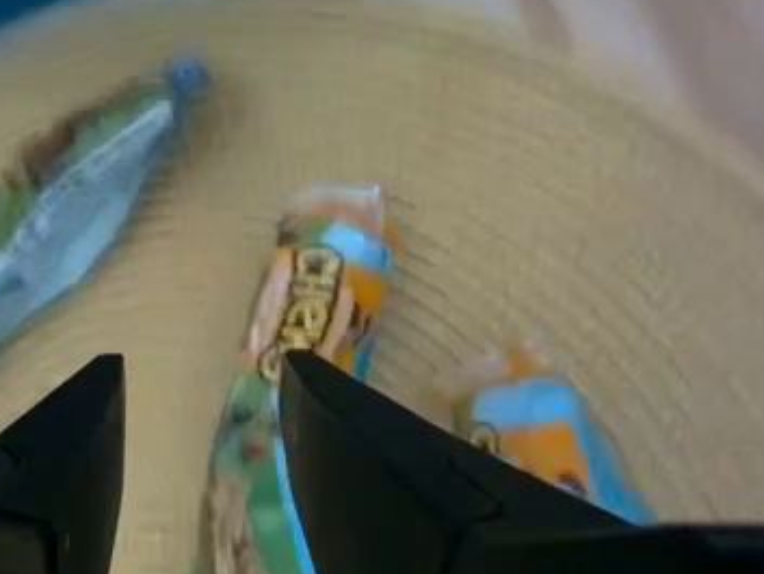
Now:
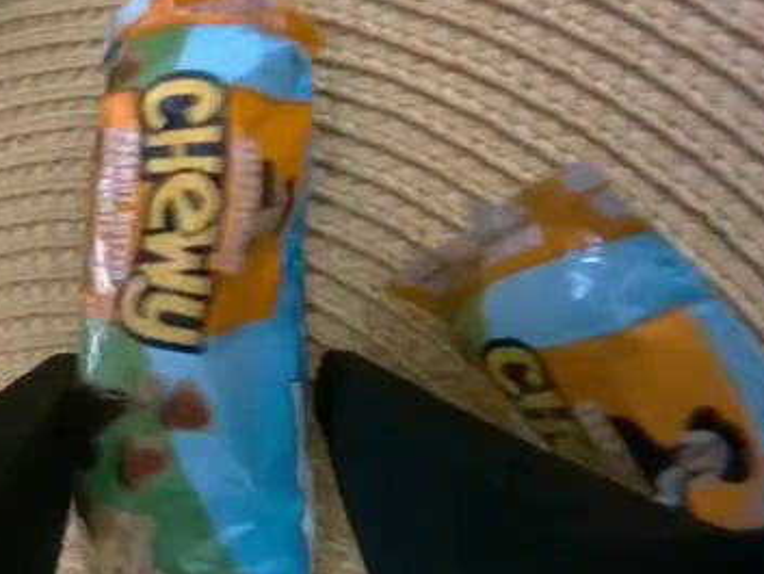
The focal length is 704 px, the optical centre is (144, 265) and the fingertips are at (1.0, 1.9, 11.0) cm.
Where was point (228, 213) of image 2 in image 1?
[331, 325]
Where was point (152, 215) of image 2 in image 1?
[289, 316]
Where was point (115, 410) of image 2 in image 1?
[246, 418]
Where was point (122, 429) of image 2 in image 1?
[247, 430]
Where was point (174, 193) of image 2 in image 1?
[304, 307]
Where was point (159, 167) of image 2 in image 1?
[298, 292]
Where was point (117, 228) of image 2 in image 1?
[268, 318]
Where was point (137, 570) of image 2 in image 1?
[236, 511]
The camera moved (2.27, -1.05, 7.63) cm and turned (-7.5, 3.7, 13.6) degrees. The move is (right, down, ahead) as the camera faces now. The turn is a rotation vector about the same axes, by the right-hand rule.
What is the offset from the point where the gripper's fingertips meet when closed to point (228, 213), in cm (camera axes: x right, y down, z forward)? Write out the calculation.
Match in image 1: (331, 325)
Lens distortion: small
With the camera's turn undone = (331, 325) rotated by (7.5, -3.7, -13.6) degrees = (282, 194)
Disparity in x = 282 − 228 = 54 px
Pixels from centre = 282 − 144 = 138 px
Depth = (focal length × move right − pixels from centre × move ahead) ÷ disparity = (704 × 2.27 − 138 × 7.63) ÷ 54 = (1598.08 − 1052.94) ÷ 54 = 545.14 ÷ 54 = 10.1 cm
Right of the camera = (x − centre x) × depth ÷ focal length = (228 − 144) × 10.1 ÷ 704 = 1.2 cm
Down from the camera = (y − centre y) × depth ÷ focal length = (213 − 265) × 10.1 ÷ 704 = -0.7 cm
From the fingertips = (right, down, depth) − fingertips = (1.2, -0.7, 10.1) − (1.0, 1.9, 11.0) = (0.2, -2.6, -0.9) cm
Between the fingers? no
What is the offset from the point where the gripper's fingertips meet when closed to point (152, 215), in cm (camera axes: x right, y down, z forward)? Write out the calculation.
Match in image 1: (289, 316)
Lens distortion: small
With the camera's turn undone = (289, 316) rotated by (7.5, -3.7, -13.6) degrees = (240, 195)
Disparity in x = 240 − 152 = 88 px
Pixels from centre = 240 − 144 = 96 px
Depth = (focal length × move right − pixels from centre × move ahead) ÷ disparity = (704 × 2.27 − 96 × 7.63) ÷ 88 = (1598.08 − 732.48) ÷ 88 = 865.6 ÷ 88 = 9.8 cm
Right of the camera = (x − centre x) × depth ÷ focal length = (152 − 144) × 9.8 ÷ 704 = 0.1 cm
Down from the camera = (y − centre y) × depth ÷ focal length = (215 − 265) × 9.8 ÷ 704 = -0.7 cm
From the fingertips = (right, down, depth) − fingertips = (0.1, -0.7, 9.8) − (1.0, 1.9, 11.0) = (-0.9, -2.6, -1.2) cm
Between the fingers? no
